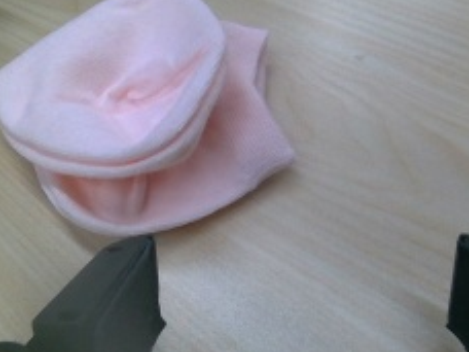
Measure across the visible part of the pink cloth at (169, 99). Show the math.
Actual size: about 9.4 cm
Edge pixels: (40, 181), (265, 40)
Apparent size = sqrt((265 - 40)^2 + (181 - 40)^2) = 266 px
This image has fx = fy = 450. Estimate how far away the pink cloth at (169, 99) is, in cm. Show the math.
Depth = focal length * actual size / apparent size = 450 * 9.4 / 266 = 15.9 cm
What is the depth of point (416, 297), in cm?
11.9
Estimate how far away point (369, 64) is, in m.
0.169
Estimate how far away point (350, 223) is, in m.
0.133
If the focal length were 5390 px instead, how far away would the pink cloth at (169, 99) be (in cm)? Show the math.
Depth = focal length * actual size / apparent size = 5390 * 9.4 / 266 = 190.5 cm
